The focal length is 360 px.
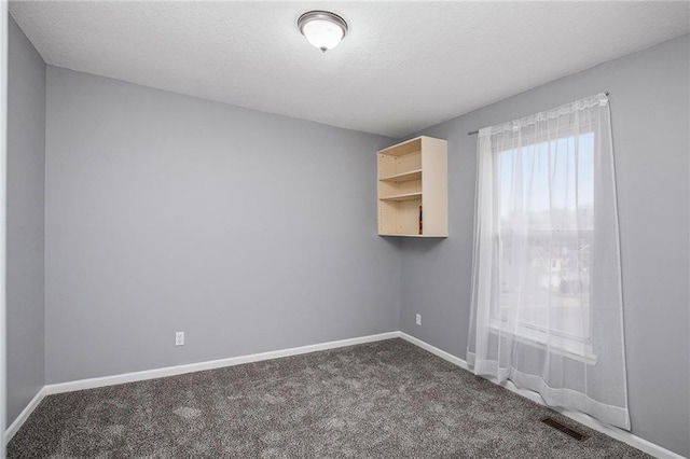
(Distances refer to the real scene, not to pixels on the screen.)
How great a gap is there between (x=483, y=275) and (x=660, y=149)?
1.52m

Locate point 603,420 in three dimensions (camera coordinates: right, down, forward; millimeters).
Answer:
(1702, 1261, 2373)

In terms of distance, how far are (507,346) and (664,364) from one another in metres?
1.03

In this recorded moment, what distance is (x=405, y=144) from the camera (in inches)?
154

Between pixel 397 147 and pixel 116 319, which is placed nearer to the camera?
pixel 116 319

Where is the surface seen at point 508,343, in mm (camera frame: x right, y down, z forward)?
(1357, 945, 2992)

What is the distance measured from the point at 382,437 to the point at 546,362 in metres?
1.38

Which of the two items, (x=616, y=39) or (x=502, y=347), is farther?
(x=502, y=347)

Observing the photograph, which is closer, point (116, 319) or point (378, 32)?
point (378, 32)

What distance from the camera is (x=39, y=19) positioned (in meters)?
2.12

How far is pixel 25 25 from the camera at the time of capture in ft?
7.13

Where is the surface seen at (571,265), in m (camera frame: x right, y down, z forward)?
(1.63, 0.26, 2.58)

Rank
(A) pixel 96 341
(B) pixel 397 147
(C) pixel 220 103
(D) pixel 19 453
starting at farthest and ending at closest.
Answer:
(B) pixel 397 147
(C) pixel 220 103
(A) pixel 96 341
(D) pixel 19 453

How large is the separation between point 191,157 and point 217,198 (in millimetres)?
425

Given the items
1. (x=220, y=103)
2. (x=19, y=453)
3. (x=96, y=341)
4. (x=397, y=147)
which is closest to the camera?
(x=19, y=453)

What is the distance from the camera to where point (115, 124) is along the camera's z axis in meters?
2.95

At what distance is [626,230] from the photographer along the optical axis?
7.64 ft

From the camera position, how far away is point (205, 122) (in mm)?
3320

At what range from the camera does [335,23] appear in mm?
2021

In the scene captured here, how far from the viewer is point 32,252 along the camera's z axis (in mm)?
2494

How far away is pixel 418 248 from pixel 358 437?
7.71ft

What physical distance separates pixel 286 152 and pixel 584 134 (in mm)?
2608

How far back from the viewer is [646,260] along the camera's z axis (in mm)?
2242
